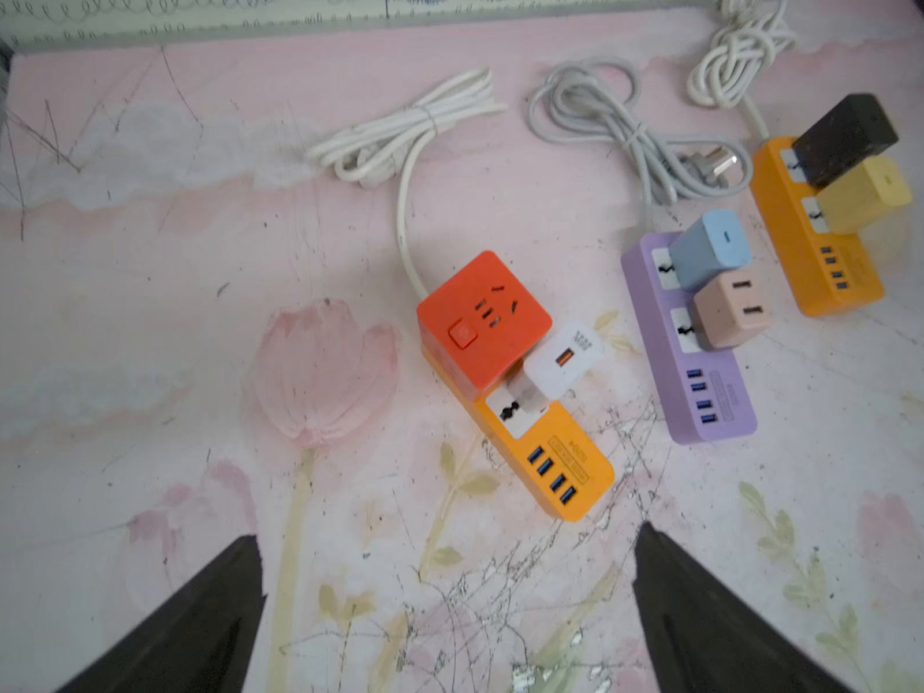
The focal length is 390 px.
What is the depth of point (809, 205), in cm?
34.1
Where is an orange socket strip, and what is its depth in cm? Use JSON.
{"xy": [826, 261], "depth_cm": 32.9}
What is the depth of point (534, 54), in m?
0.407
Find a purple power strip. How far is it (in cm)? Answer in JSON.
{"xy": [703, 393], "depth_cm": 28.3}
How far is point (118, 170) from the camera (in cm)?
33.0
